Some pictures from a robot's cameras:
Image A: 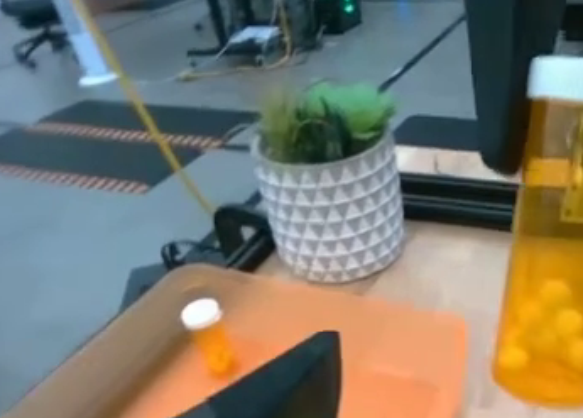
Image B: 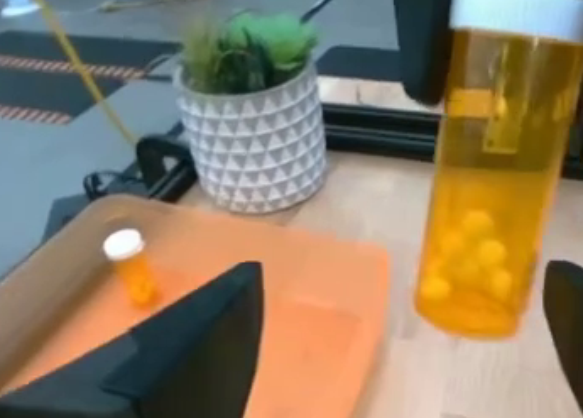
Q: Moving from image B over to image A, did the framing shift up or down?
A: up
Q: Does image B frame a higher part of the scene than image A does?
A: no
